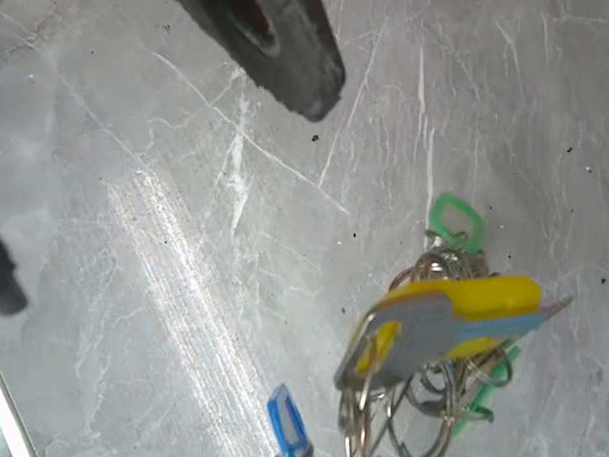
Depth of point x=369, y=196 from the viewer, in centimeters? 29.2 cm.
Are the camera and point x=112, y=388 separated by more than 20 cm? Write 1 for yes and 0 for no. 1
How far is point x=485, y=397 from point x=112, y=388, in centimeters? 19.5 cm.
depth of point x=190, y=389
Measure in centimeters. 31.3 cm.
